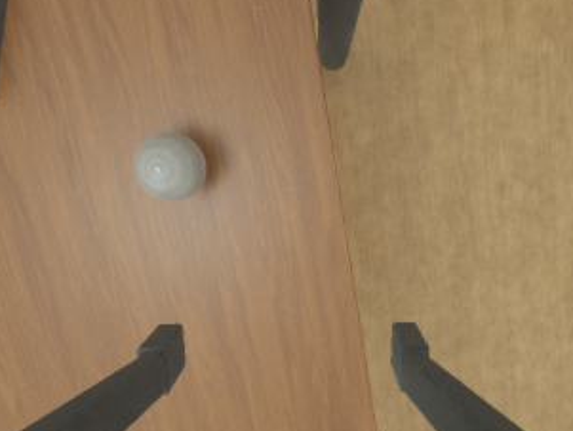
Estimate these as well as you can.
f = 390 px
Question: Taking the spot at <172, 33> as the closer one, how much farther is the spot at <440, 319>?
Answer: 96.1 cm

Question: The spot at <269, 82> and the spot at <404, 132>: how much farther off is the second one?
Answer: 86.4 cm

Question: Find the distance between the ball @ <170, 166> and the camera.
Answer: 37.1 cm

